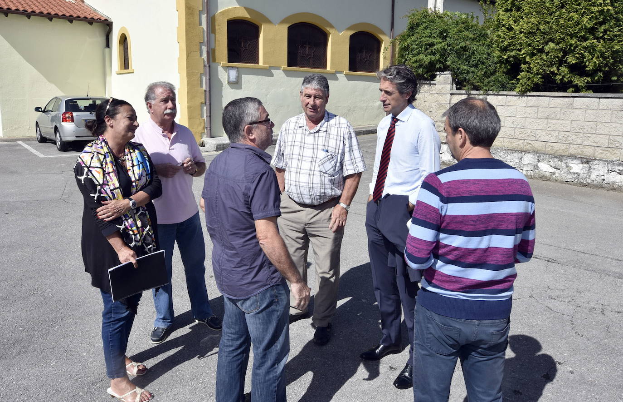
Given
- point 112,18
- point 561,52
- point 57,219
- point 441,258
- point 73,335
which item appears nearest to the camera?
point 441,258

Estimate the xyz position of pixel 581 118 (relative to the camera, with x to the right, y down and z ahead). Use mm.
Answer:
(5106, -1558, 9055)

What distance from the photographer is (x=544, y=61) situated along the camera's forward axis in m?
9.38

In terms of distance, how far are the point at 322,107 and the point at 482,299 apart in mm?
1912

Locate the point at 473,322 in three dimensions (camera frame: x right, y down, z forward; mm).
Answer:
(688, 516, 2037)

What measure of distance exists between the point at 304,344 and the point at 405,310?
0.85 m

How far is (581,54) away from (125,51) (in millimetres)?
13177

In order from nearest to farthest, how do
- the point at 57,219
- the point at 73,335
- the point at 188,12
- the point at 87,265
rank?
the point at 87,265 < the point at 73,335 < the point at 57,219 < the point at 188,12

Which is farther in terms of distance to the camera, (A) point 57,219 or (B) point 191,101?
(B) point 191,101

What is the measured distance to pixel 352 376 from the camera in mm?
3170

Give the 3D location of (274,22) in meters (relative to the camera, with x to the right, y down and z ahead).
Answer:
(-1.04, -4.99, 13.48)

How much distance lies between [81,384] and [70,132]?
35.5 ft

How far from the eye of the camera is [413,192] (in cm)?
307

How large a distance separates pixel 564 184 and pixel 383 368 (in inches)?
302

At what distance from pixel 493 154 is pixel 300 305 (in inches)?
348

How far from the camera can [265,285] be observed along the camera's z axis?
2373 millimetres

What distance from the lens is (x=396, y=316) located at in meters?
3.34

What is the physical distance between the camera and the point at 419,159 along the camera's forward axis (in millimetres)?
3055

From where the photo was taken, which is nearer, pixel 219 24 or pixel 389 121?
pixel 389 121

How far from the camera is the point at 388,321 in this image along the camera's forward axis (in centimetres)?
335

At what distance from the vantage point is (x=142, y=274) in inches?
111

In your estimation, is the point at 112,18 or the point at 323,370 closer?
the point at 323,370

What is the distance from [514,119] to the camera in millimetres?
9984
